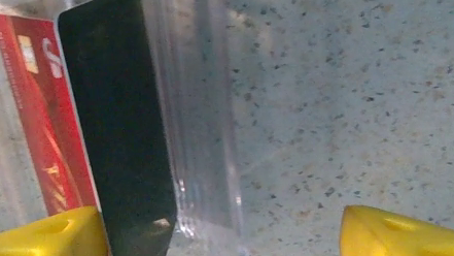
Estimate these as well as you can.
Split the photo with one vertical cut so the red card located at x=41, y=124 and the dark card located at x=118, y=134 land in different parts: is the red card located at x=41, y=124 in the right or left part?
left
Which way would a fan aimed from the dark card located at x=118, y=134 at the red card located at x=41, y=124 push the air, right or left as seen by the camera?
left
